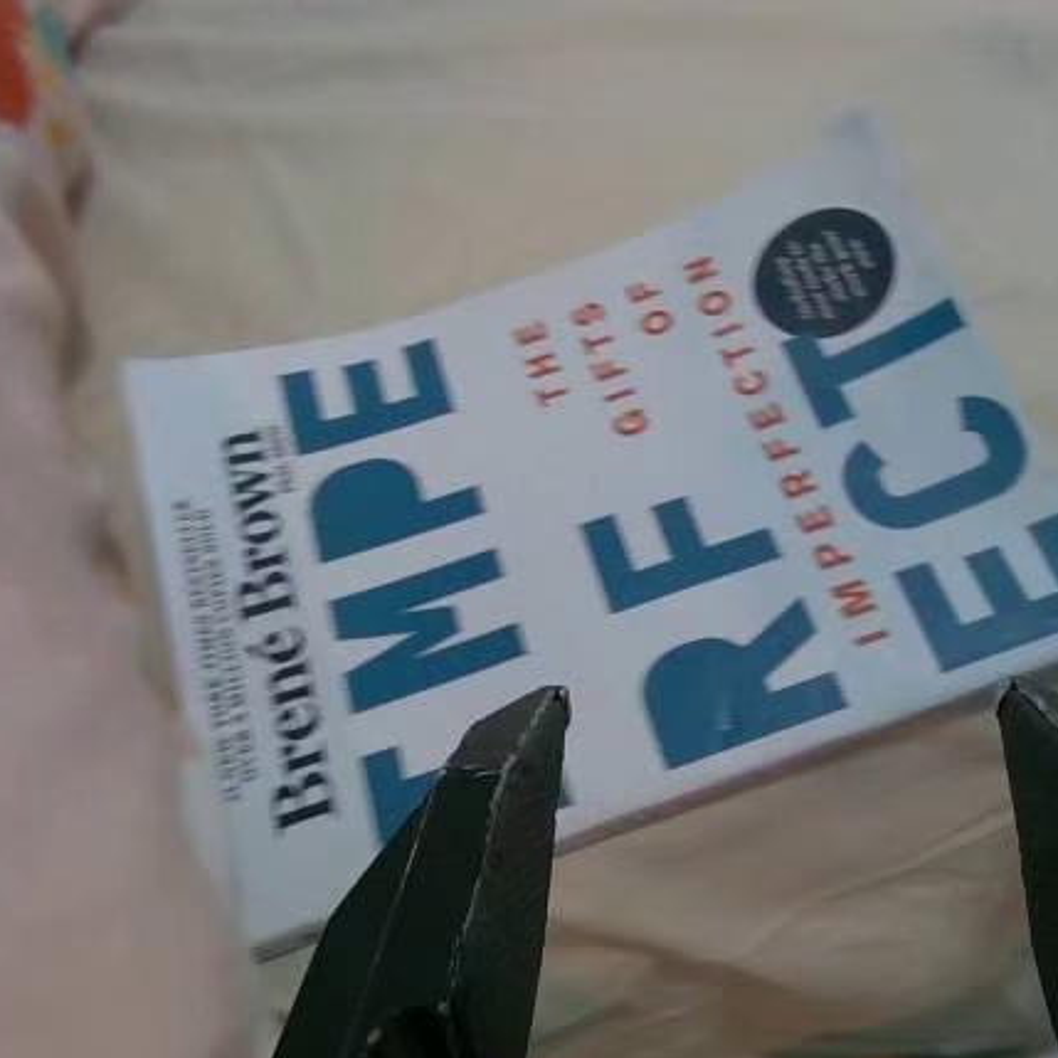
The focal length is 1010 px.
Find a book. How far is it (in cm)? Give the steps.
Location: (711, 474)
Edge pixels: (175, 664), (1003, 378)
Size in the image = √((1003 − 175)² + (664 − 378)²) = 876 px
Actual size ≈ 19.2 cm
Distance from the camera = focal length × actual size ÷ size in the image = 1010 × 19.2 ÷ 876 = 22.1 cm
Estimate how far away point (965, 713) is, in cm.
21.6
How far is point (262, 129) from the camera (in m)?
0.372
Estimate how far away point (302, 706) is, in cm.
21.3
